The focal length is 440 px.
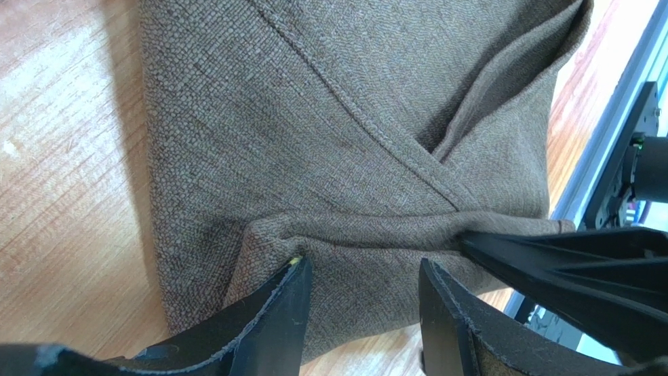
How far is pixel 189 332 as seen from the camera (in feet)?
0.283

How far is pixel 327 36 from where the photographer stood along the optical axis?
0.153m

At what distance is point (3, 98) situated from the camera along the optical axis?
0.329 feet

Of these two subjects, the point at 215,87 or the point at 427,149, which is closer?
the point at 215,87

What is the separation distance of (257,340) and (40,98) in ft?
0.245

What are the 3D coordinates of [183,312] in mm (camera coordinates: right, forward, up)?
(-44, 131, -37)

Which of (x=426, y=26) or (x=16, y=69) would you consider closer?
(x=16, y=69)

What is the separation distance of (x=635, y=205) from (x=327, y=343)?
16.79 inches

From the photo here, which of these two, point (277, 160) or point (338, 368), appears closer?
point (277, 160)

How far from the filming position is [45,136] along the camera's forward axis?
10.6 cm

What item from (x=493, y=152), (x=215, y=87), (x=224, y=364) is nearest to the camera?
(x=224, y=364)

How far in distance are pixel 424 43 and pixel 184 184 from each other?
117mm

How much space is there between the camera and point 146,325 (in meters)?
0.126

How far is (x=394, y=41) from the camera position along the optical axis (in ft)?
0.578

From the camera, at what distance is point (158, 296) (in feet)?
0.417

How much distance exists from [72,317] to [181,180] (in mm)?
44

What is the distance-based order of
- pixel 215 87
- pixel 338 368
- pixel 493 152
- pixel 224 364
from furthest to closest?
1. pixel 493 152
2. pixel 338 368
3. pixel 215 87
4. pixel 224 364

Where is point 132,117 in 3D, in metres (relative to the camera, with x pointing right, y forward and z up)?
(-0.051, 0.118, 0.018)

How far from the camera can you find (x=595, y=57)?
13.29 inches

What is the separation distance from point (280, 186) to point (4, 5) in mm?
80

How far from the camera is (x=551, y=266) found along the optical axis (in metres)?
0.162

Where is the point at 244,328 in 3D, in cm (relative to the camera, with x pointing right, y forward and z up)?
(-1.7, 8.5, -2.7)

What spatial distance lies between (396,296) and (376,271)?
0.048 feet
